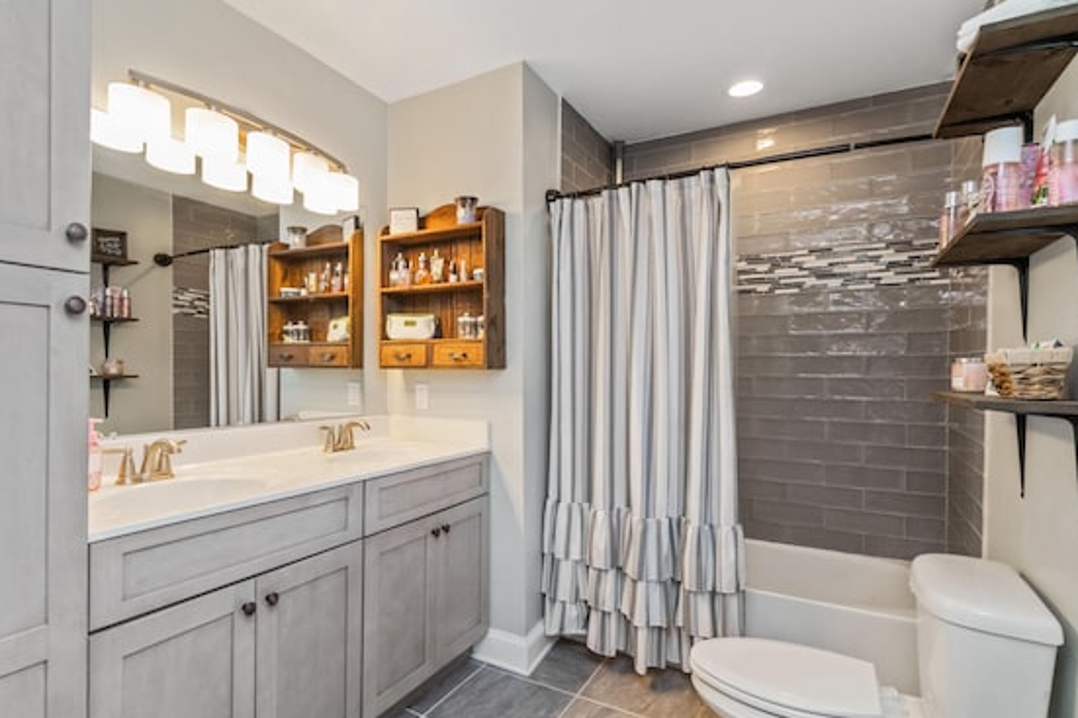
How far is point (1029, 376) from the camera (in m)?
1.20
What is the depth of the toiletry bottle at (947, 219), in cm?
150.2
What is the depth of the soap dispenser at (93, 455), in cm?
153.4
